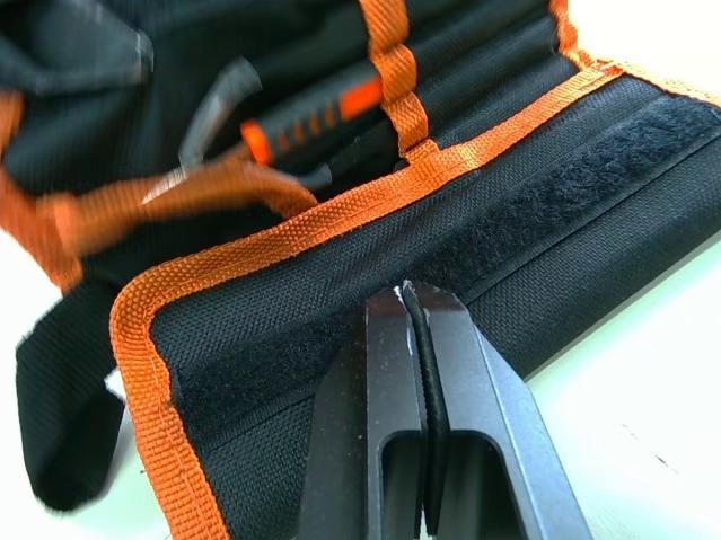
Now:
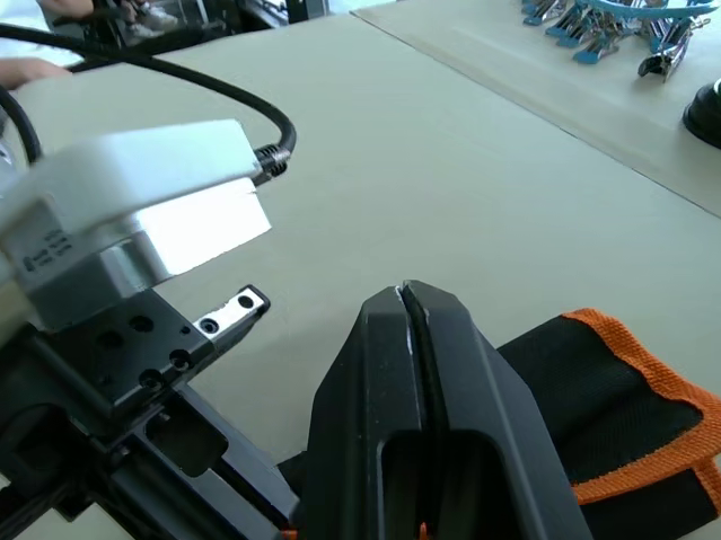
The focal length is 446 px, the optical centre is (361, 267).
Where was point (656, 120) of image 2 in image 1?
out of view
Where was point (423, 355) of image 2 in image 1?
on the gripper
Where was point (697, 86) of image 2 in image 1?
out of view
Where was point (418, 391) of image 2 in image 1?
on the gripper
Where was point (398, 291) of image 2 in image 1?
on the gripper
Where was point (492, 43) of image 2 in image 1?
out of view
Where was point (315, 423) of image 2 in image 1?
on the gripper
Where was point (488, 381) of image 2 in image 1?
on the gripper
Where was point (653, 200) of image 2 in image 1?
out of view
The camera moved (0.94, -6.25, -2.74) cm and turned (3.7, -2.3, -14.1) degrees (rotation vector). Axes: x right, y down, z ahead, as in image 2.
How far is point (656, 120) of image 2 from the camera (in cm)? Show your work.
Match in image 1: out of view, so can't triangulate
Estimated depth ≈ 29.8 cm
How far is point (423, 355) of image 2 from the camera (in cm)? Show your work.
Match in image 1: it moves with the camera, so can't triangulate
Estimated depth ≈ 6.7 cm
